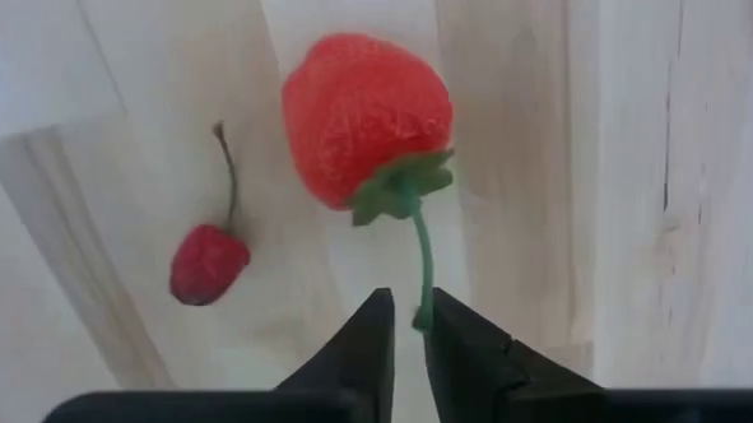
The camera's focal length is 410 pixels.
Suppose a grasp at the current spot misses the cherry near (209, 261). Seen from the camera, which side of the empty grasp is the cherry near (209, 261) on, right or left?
left
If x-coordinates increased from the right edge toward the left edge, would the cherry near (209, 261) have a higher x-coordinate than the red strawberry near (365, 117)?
yes
